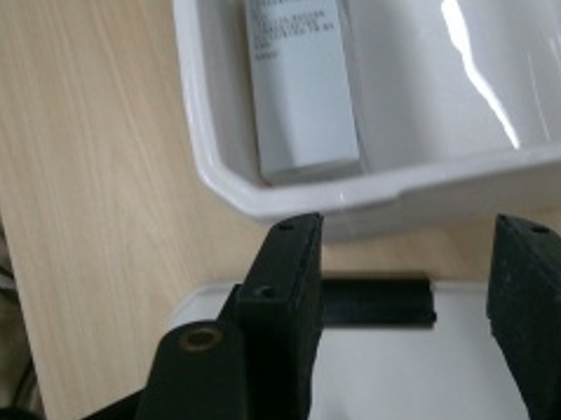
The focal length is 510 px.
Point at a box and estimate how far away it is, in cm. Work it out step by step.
Position in the image: (299, 64)
Edge pixels: (248, 59), (344, 49)
Size in the image = sqrt((344 - 248)^2 + (59 - 49)^2) = 97 px
Real size ≈ 3.5 cm
Distance from the camera = focal length * real size / size in the image = 510 * 3.5 / 97 = 18.4 cm
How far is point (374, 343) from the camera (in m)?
0.226
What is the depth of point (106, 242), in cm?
27.2
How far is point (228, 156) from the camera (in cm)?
14.6
